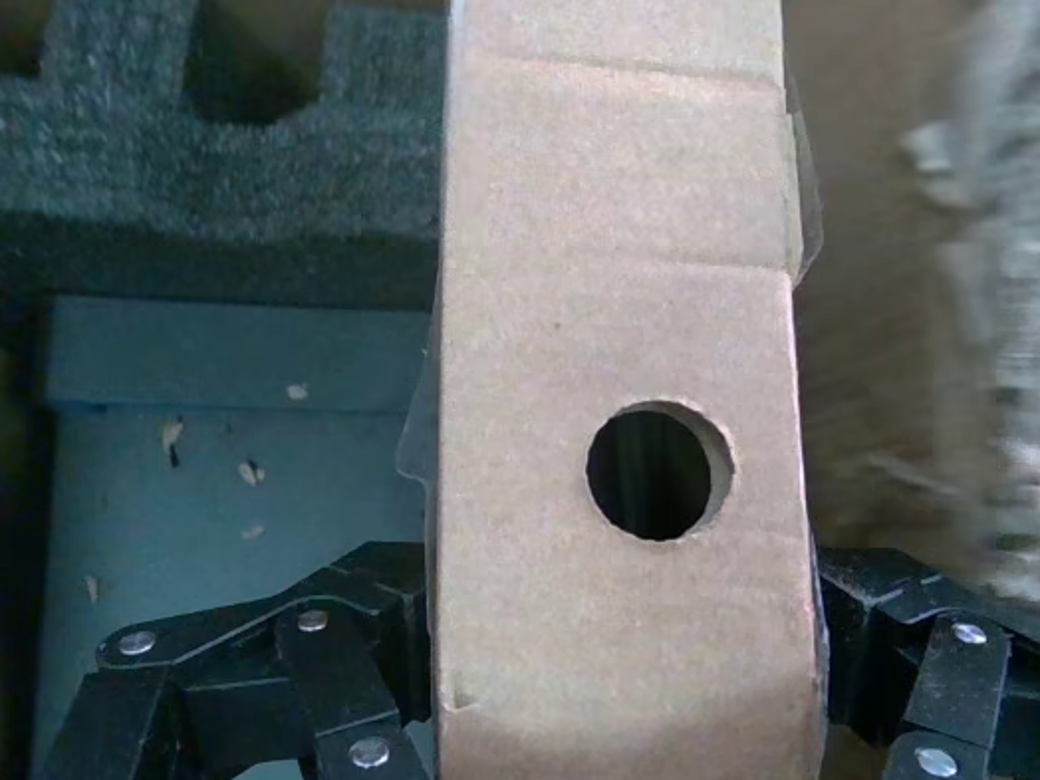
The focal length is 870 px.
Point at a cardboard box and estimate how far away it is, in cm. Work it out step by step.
Pixel: (628, 646)
Endpoints: (441, 440), (798, 440)
Size in the image = 798 - 441 = 357 px
True size ~ 4.9 cm
Distance from the camera = focal length * true size / size in the image = 870 * 4.9 / 357 = 11.9 cm
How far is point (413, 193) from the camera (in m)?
0.271
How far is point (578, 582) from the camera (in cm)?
11.3
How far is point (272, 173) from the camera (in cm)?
26.4
